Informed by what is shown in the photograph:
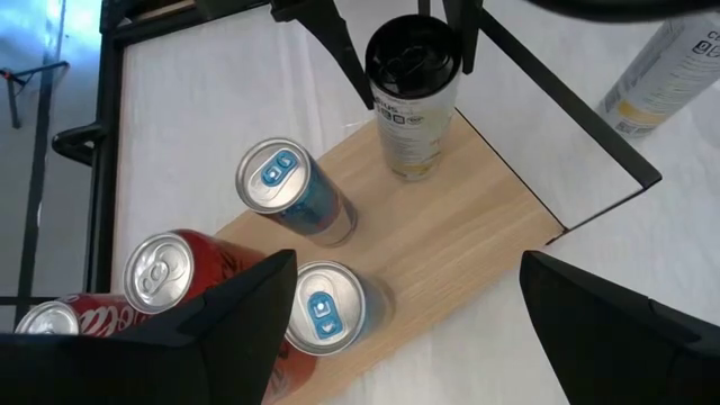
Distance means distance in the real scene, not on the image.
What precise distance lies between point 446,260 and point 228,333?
275mm

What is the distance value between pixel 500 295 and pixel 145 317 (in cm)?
31.6

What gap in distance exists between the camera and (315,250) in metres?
0.352

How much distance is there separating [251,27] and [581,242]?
48.5cm

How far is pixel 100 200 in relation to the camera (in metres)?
0.458

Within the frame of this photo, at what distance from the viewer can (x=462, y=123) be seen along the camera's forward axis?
354 mm

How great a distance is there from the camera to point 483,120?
40.1 cm

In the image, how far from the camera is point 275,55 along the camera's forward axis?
1.570 ft

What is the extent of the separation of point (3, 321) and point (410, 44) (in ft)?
6.658

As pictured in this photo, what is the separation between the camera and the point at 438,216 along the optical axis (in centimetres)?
33.6

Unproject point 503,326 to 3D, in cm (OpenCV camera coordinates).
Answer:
(13.4, 11.5, 34.6)

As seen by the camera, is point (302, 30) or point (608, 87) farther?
point (302, 30)

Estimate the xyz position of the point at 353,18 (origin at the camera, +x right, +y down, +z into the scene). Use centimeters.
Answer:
(-1.2, -24.3, 46.8)

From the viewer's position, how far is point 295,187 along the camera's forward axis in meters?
0.227

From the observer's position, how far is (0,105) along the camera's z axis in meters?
1.802

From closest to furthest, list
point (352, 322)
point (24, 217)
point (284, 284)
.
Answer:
point (284, 284) → point (352, 322) → point (24, 217)

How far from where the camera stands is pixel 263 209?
226 millimetres

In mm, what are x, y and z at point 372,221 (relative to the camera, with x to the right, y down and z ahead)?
(9, 14, 347)

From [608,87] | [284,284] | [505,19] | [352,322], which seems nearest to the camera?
[284,284]

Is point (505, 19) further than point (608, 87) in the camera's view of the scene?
Yes

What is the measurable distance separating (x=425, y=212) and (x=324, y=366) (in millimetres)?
166

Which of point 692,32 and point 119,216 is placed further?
point 119,216

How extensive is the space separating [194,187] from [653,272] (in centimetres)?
50.2
